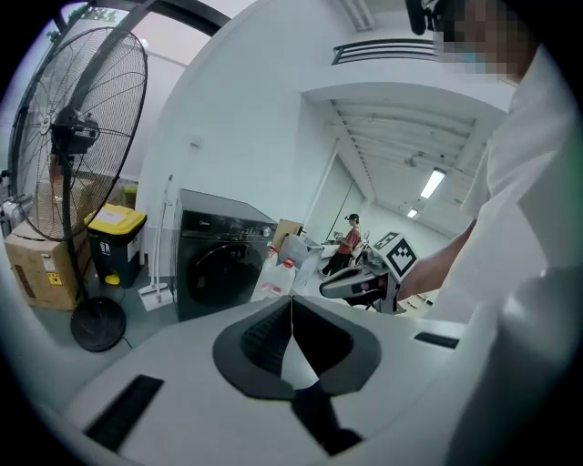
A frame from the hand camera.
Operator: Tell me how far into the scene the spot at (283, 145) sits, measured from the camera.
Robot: 150.2 centimeters
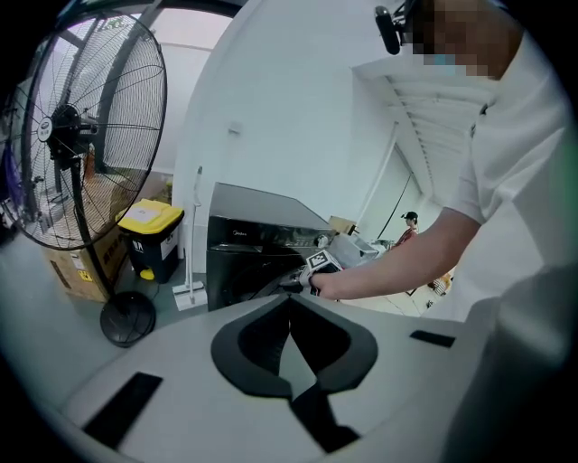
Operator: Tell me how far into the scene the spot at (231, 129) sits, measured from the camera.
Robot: 82.4 centimeters
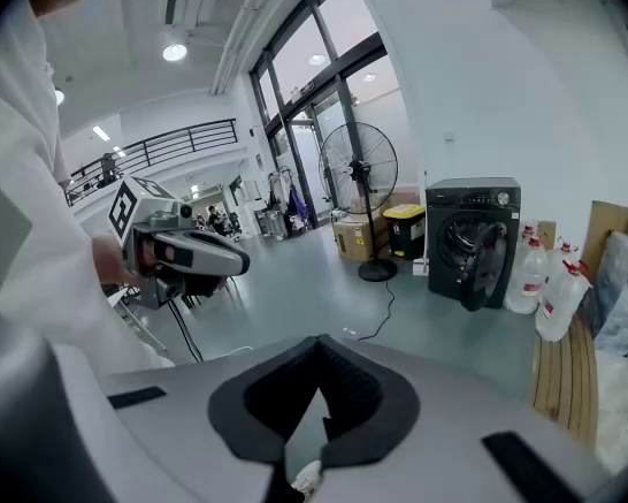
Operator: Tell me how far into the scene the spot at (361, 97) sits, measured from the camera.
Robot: 192.4 centimeters
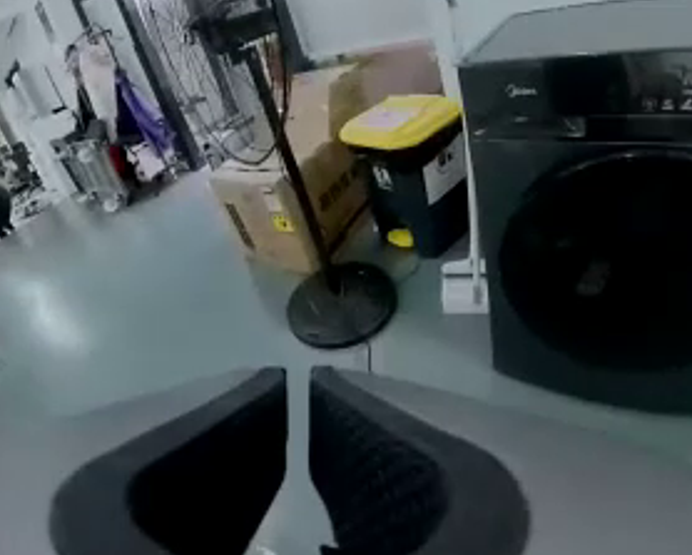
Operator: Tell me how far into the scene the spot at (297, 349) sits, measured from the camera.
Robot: 135.8 centimeters
